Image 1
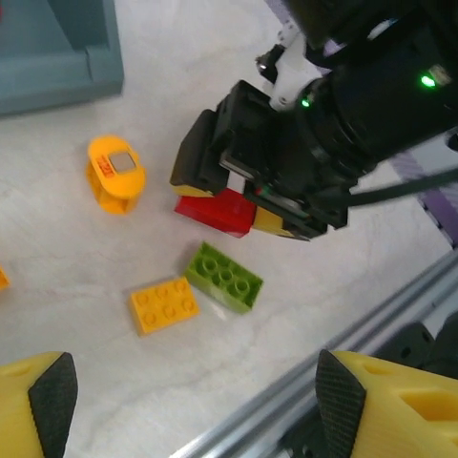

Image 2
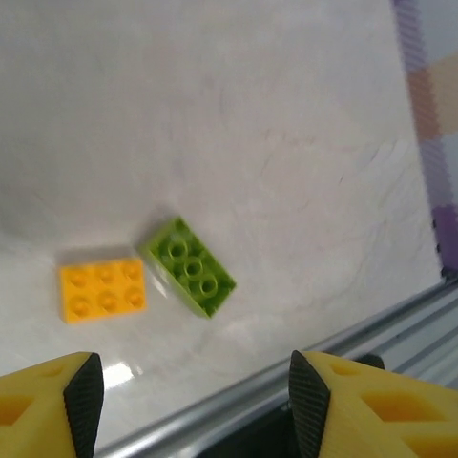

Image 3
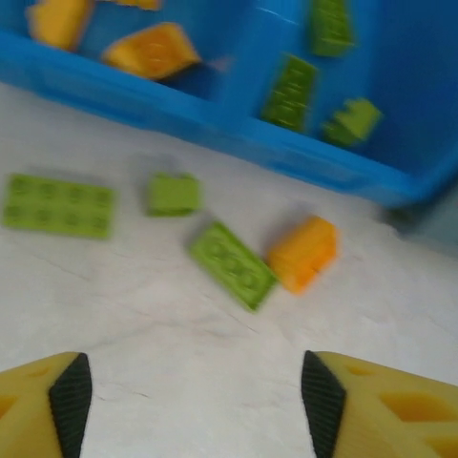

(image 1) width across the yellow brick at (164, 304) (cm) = 3
